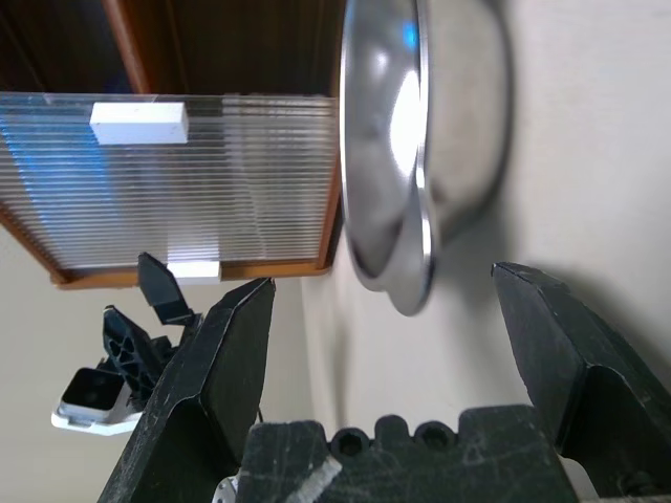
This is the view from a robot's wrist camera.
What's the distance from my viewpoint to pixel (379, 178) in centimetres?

20.7 cm.

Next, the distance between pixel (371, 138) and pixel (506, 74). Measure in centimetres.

9.7 cm.

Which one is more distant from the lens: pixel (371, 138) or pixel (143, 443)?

Pixel (371, 138).

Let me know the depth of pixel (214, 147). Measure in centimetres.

33.4 cm.

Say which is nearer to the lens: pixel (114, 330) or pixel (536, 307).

Pixel (536, 307).

